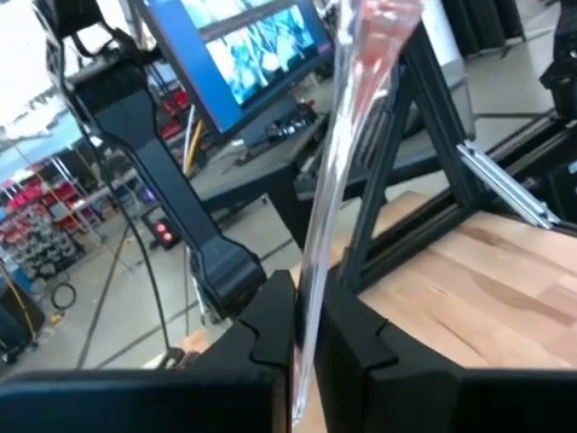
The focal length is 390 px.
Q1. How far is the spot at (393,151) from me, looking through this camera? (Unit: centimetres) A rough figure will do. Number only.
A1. 52

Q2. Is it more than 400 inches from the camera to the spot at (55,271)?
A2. No

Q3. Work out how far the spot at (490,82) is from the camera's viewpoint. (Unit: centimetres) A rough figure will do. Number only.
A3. 343

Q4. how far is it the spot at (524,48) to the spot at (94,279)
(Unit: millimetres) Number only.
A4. 5162

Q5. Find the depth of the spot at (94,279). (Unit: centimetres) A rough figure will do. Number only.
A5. 458

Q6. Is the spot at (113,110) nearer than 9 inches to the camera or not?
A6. No

